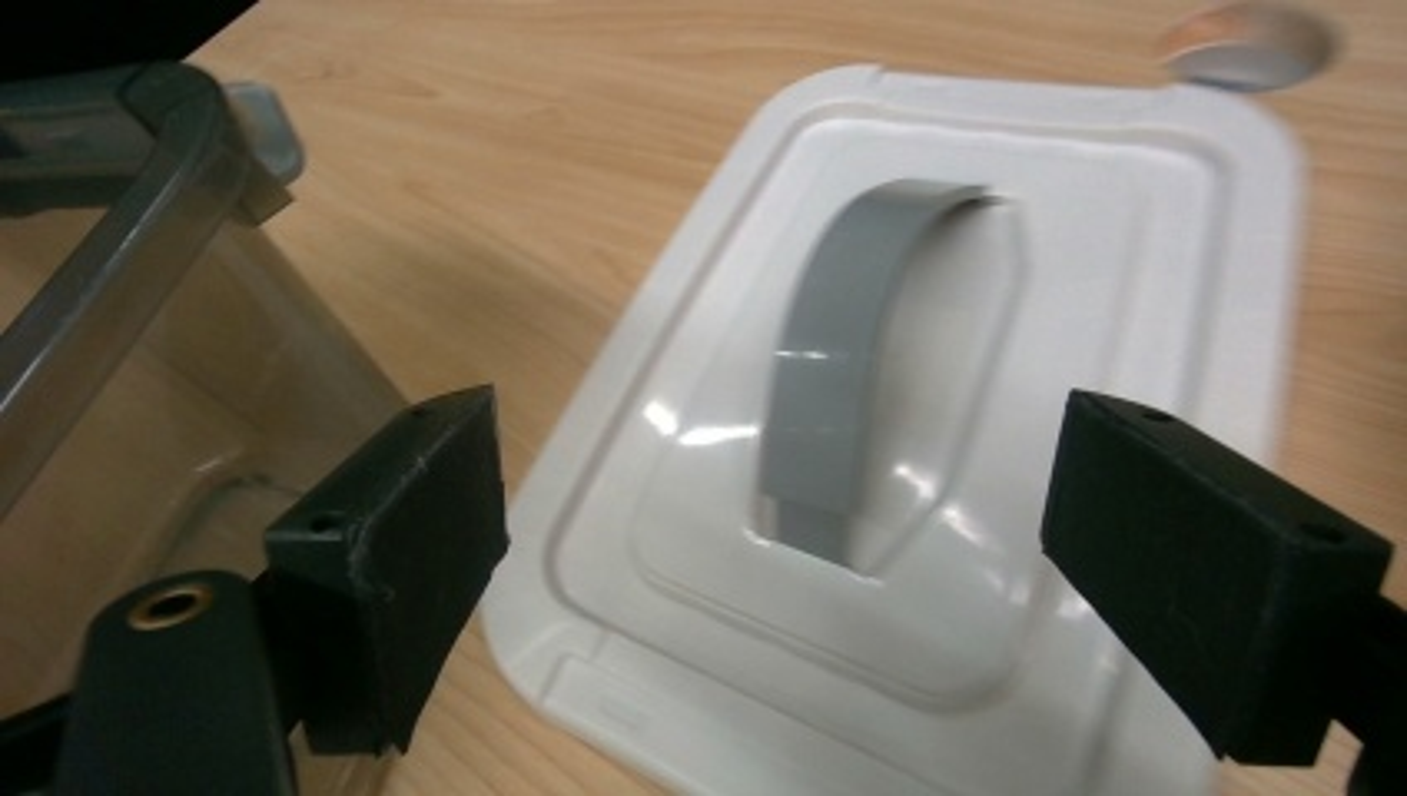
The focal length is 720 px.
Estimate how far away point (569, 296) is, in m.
0.256
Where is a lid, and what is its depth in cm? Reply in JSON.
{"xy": [788, 618], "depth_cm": 17.8}
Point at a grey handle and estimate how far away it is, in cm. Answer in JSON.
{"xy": [824, 376], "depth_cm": 16.3}
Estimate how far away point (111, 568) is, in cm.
24.1
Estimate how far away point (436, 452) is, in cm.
8.0
